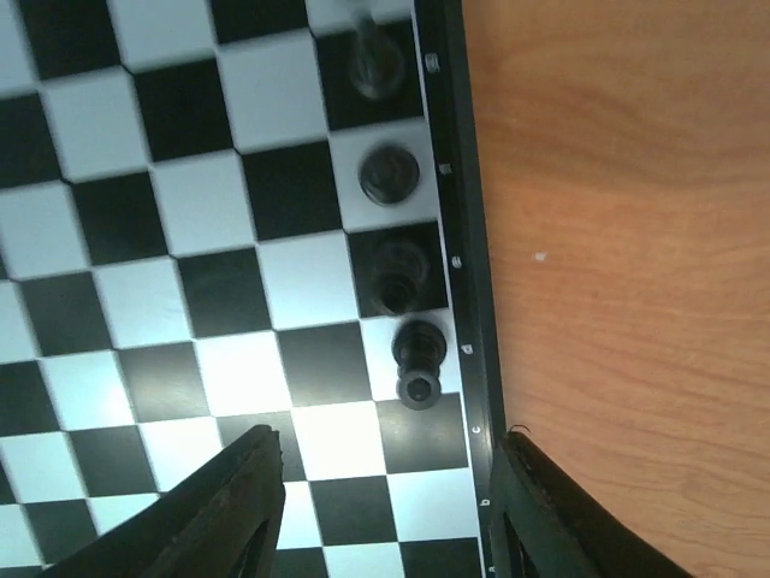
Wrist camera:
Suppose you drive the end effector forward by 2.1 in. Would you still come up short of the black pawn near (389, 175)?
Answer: yes
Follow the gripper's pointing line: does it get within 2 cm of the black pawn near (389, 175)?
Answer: no
